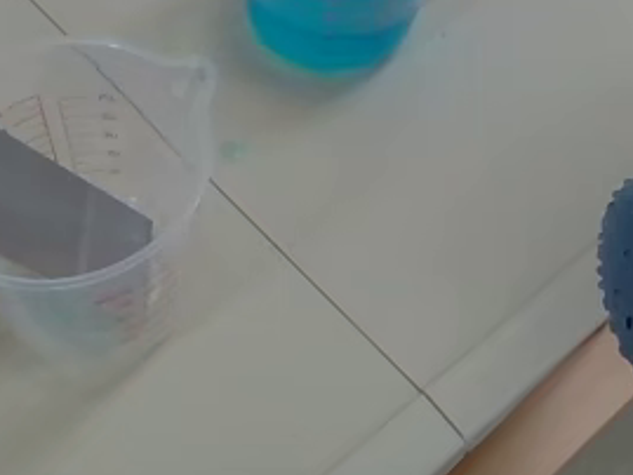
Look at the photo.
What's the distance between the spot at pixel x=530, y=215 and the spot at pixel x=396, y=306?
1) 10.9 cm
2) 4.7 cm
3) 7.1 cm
3)
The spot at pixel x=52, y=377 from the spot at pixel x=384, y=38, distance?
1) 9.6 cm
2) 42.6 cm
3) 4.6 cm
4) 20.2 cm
4)
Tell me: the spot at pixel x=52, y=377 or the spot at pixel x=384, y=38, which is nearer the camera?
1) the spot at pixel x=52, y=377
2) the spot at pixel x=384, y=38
1)
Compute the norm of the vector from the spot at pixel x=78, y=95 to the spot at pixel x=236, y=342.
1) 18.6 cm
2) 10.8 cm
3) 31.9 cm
2)
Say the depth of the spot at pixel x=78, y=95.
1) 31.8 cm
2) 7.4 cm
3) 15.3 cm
1)
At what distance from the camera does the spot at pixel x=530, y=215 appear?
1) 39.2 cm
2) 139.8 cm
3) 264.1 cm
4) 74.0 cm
1)
